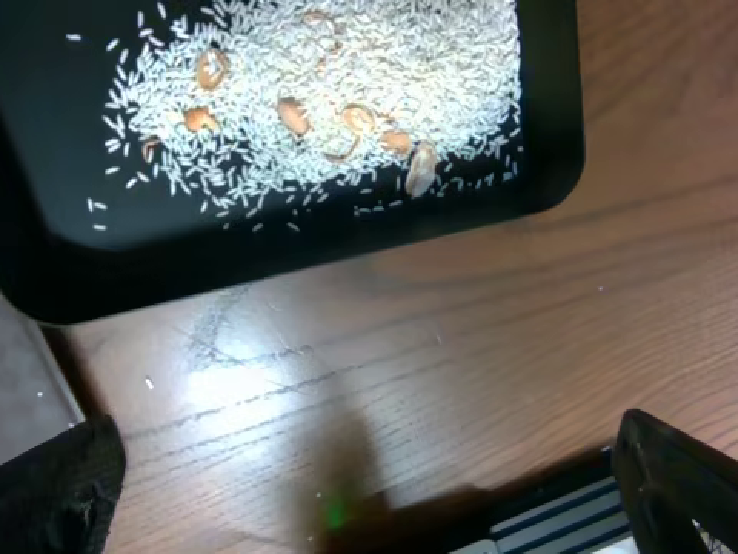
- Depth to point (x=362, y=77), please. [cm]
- Somewhere near 24.6cm.
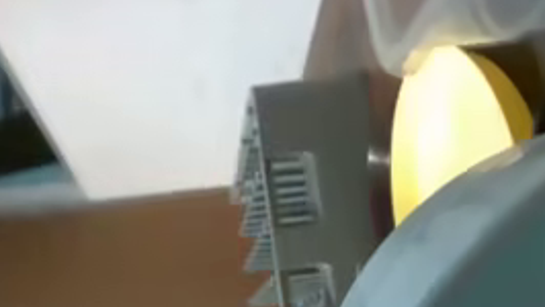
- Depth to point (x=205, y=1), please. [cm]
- Somewhere near 72.0cm.
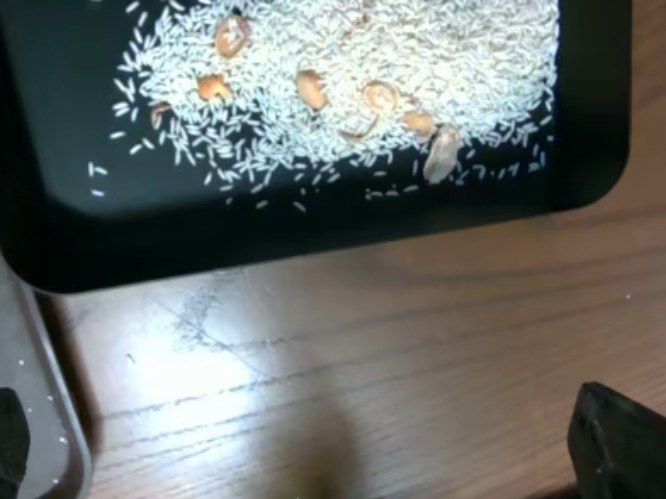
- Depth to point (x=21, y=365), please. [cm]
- Somewhere near 26.8cm.
